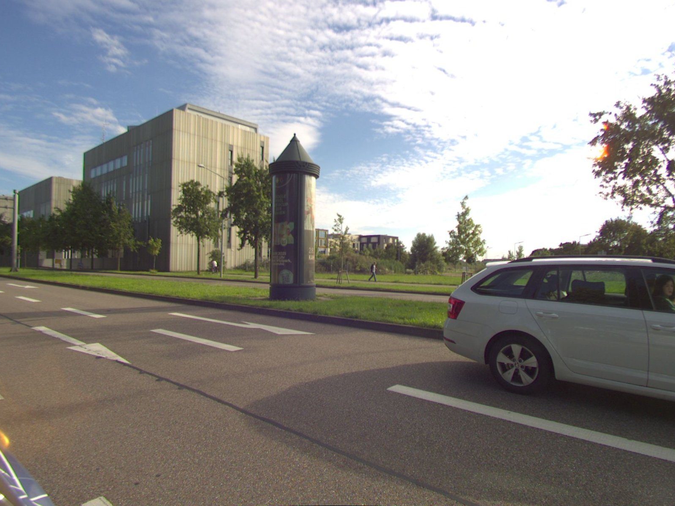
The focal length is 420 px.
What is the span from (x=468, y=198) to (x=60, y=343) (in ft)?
68.3

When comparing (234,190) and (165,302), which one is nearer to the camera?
(165,302)

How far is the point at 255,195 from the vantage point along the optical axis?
114ft

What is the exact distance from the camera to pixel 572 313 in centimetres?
416

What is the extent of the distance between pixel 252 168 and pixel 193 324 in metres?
27.7

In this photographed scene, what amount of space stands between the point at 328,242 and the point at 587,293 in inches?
1011

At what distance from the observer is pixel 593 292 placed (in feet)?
15.7

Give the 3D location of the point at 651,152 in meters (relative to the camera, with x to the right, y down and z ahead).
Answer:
(13.25, -4.13, 17.72)

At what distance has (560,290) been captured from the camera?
190 inches

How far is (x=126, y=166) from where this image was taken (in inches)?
2852

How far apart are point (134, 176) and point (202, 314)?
2654 inches

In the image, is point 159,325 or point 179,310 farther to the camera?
point 179,310

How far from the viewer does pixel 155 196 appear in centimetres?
6491

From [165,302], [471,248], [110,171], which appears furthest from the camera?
[110,171]

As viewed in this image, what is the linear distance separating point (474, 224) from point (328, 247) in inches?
404

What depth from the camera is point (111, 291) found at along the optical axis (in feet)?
59.6

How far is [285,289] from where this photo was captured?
13.2 metres

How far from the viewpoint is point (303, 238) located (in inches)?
527

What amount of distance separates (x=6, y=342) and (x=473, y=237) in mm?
21215

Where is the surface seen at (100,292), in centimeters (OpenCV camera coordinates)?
(-1069, 173, 1895)

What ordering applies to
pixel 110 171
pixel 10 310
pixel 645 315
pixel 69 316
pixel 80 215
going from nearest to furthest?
pixel 645 315, pixel 69 316, pixel 10 310, pixel 80 215, pixel 110 171

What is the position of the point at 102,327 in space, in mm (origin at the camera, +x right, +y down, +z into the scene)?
(-5138, 1588, 9225)

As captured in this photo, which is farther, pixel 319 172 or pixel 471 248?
pixel 471 248
